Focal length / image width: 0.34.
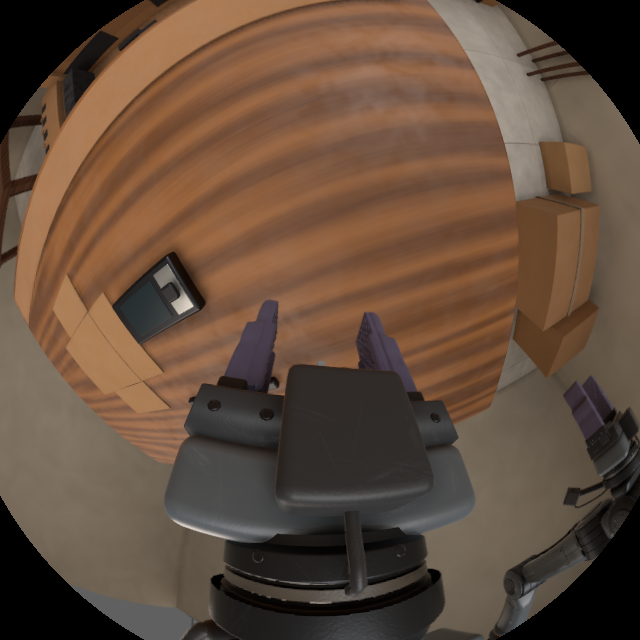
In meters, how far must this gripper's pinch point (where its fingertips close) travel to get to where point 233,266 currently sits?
0.133

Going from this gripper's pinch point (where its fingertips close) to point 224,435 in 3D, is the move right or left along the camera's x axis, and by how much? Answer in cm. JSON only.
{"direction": "left", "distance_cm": 2.8}

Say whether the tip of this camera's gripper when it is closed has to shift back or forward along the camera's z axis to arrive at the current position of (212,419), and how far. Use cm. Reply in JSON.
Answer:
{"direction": "back", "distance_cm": 10.1}

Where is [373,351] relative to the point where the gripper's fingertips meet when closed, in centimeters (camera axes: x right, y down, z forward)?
(3.0, 1.6, -4.0)

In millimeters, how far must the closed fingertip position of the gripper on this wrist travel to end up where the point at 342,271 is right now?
97

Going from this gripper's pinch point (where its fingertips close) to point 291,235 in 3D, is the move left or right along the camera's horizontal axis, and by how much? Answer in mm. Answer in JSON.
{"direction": "left", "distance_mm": 29}

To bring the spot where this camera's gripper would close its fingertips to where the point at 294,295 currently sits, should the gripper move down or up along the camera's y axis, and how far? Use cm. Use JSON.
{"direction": "up", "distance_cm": 3.0}

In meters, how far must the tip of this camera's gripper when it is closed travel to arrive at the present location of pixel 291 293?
0.100

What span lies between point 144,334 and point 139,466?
8.813 feet

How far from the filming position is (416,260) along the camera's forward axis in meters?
0.226

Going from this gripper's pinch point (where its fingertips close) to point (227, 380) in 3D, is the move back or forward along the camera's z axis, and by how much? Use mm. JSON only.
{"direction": "back", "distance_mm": 77}

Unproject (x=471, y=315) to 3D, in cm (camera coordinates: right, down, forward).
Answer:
(22.0, -0.7, 26.7)

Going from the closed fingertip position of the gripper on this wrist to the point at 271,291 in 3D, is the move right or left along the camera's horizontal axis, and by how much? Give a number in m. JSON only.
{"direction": "left", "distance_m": 0.055}

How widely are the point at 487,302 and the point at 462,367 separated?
12.9cm

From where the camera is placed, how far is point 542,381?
142.4cm

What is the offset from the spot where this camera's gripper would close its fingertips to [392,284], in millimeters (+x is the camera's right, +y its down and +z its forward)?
(84, -43, 84)

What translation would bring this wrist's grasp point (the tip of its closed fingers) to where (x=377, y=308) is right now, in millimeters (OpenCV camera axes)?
(70, -16, 101)

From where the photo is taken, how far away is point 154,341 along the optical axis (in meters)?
0.284

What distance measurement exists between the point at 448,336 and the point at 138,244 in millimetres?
446

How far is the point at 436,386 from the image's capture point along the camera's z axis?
13.66 inches
